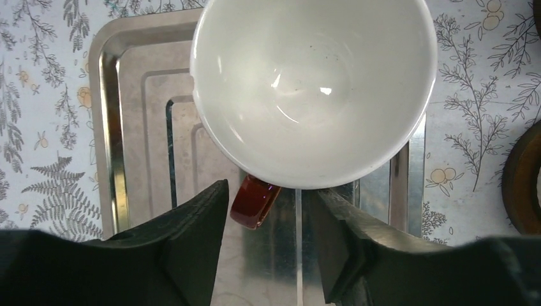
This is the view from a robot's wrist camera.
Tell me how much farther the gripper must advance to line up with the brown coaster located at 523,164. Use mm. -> 27 mm
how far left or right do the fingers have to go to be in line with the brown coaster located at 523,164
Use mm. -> Right 164 mm
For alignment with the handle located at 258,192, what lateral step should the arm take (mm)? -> Left 5 mm
